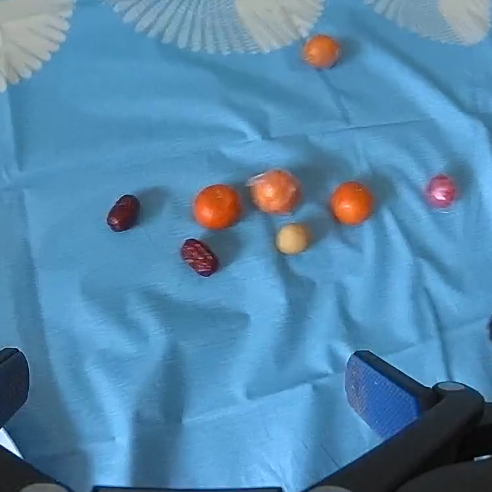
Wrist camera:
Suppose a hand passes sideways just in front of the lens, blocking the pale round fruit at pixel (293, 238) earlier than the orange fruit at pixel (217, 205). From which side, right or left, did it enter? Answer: right
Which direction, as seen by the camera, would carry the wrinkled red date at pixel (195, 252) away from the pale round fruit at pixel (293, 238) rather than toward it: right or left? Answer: left
